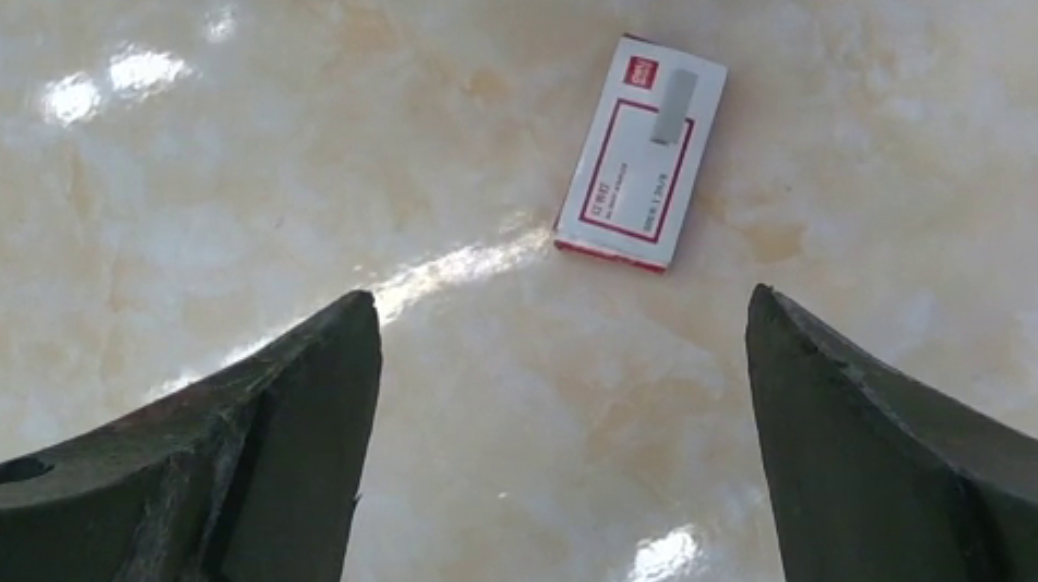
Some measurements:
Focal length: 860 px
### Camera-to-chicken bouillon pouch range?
The camera can't see the chicken bouillon pouch from here.

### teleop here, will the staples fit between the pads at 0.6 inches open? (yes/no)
no

